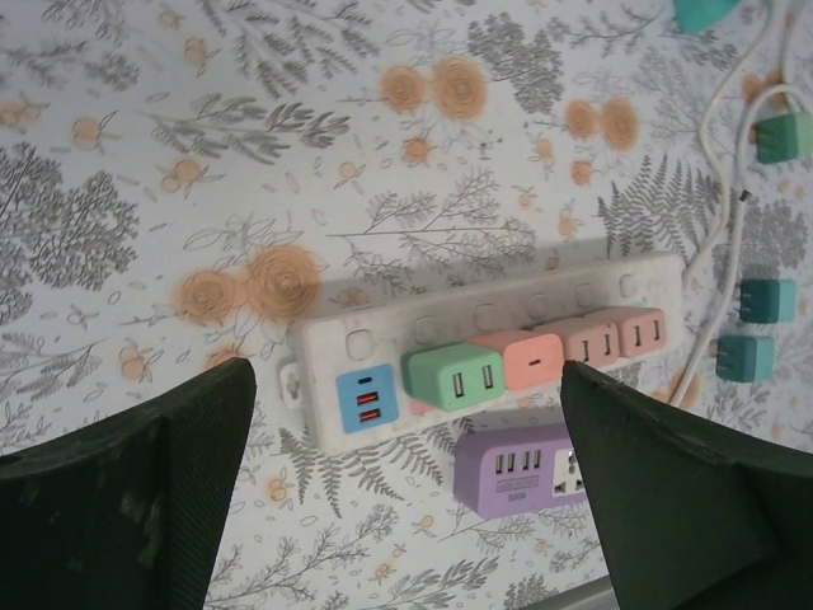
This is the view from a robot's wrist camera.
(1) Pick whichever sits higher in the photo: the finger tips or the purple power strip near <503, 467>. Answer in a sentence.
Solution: In the photo, the finger tips appear higher than the purple power strip near <503, 467>.
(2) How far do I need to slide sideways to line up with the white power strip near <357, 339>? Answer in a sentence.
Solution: My estimate is 3 cm to the left.
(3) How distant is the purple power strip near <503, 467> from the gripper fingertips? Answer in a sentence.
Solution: The fingertips are 21 cm from the purple power strip near <503, 467>.
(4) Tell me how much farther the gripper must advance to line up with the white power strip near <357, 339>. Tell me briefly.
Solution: 8 cm ahead.
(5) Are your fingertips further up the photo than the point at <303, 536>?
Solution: Yes.
